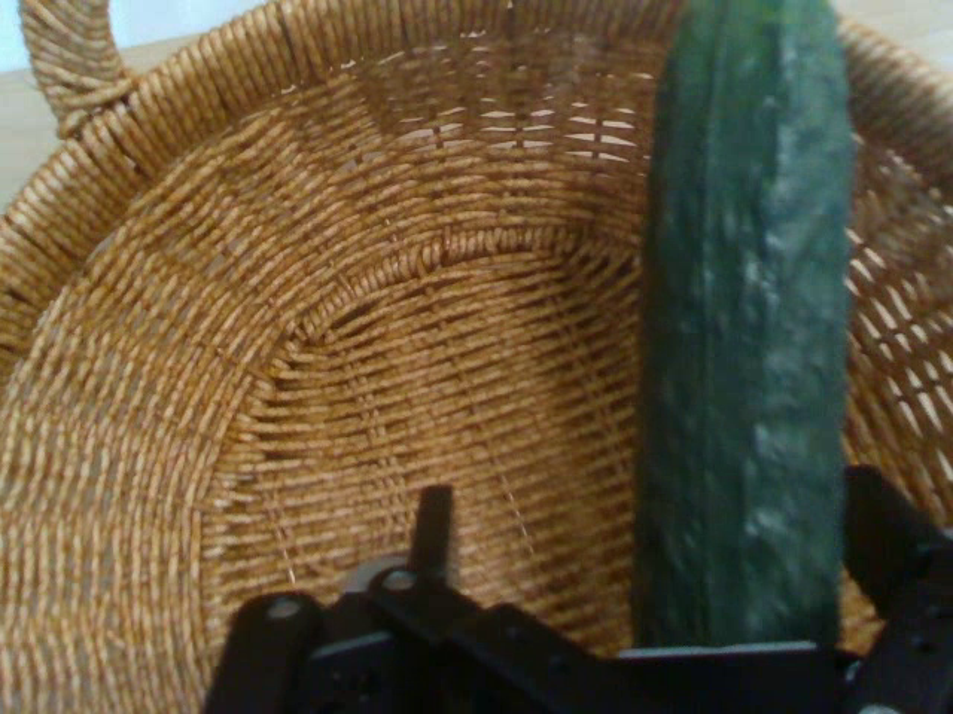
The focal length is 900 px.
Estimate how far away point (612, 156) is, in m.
0.24
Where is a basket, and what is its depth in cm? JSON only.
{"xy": [319, 259], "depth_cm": 25.4}
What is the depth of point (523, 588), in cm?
23.6
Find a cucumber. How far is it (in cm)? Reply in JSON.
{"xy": [739, 516], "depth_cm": 15.8}
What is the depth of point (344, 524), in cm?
24.4
